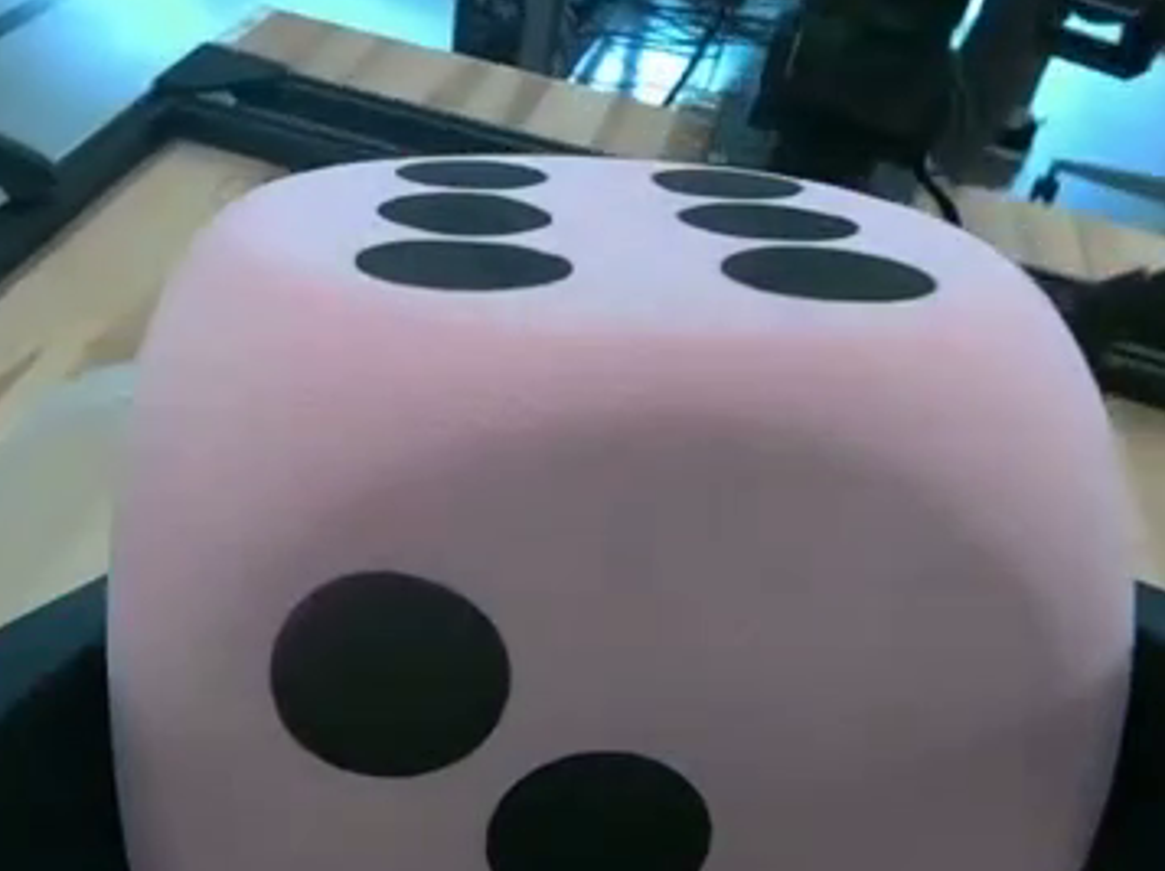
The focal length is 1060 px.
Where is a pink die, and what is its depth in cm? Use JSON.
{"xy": [618, 631], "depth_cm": 6.8}
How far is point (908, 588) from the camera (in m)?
0.069
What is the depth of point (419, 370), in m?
0.068
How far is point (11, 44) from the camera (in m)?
2.483
